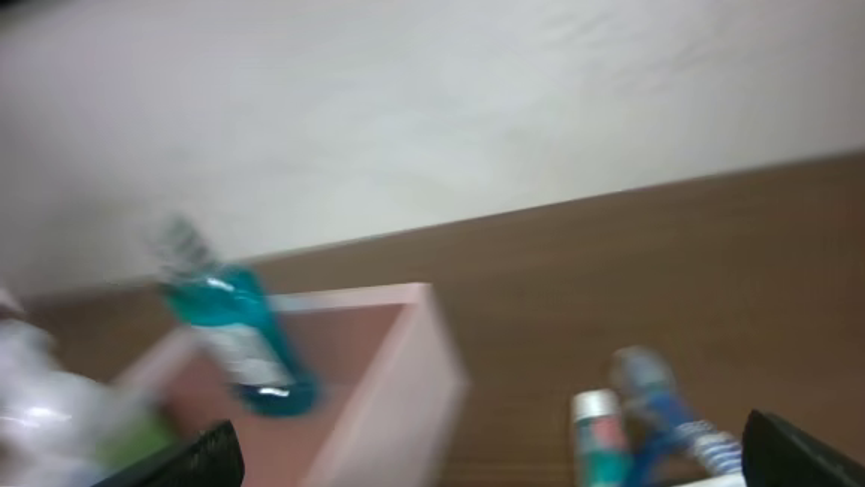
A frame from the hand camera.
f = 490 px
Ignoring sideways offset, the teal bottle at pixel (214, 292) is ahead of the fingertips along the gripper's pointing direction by 21cm.
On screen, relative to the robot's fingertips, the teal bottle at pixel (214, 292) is higher.
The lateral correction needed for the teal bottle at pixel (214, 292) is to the left.
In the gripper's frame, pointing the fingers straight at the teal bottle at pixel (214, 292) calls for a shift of 18cm left and 8cm down.
